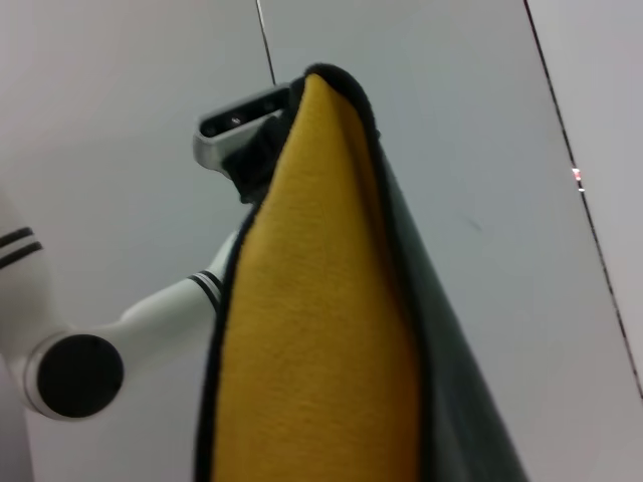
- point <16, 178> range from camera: 78.6 cm.
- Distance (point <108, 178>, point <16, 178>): 11.2 cm.
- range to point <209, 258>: 79.7 cm.
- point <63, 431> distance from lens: 75.5 cm.
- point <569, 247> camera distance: 84.5 cm.
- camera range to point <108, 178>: 79.8 cm.
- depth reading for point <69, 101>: 79.6 cm.
